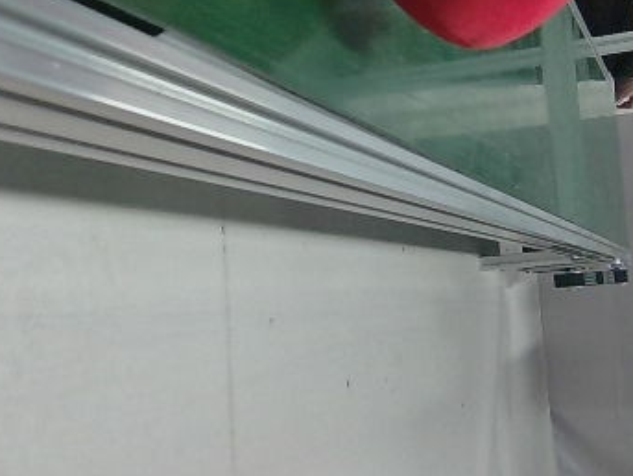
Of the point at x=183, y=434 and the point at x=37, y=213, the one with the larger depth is the point at x=183, y=434.
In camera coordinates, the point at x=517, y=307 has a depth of 147 cm.
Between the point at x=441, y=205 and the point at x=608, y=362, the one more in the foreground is the point at x=441, y=205.
